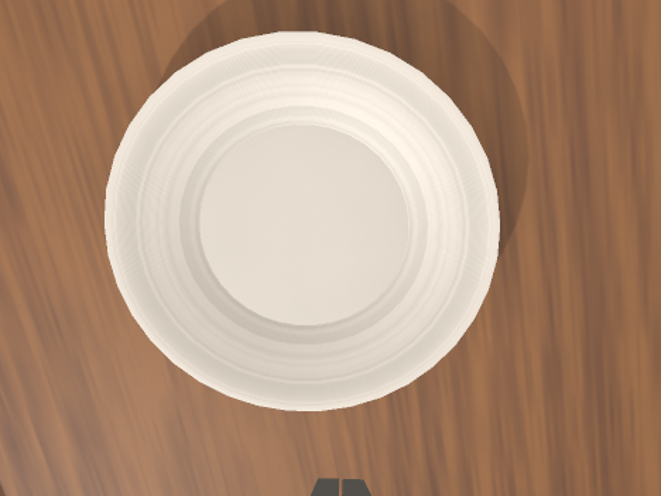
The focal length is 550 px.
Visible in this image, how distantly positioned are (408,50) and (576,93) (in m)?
0.071

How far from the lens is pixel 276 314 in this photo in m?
0.252

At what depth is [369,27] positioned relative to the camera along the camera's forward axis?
0.216 m

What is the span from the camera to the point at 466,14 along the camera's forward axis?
214mm

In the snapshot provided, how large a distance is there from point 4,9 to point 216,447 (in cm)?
21.6

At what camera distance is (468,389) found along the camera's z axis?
0.266 metres

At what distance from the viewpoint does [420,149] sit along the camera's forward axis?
220 millimetres

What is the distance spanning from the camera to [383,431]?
0.275 metres

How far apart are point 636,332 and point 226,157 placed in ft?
0.658

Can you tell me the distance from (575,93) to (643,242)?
0.073 meters

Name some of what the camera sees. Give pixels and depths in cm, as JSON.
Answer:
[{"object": "plate", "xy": [301, 221], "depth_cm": 23.8}]

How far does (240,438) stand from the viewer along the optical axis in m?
0.278

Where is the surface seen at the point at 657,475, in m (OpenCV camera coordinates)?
(0.163, 0.113, 0.279)

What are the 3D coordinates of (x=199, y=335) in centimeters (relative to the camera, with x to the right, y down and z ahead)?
(-5.8, 3.8, 24.6)

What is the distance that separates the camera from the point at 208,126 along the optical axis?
220mm
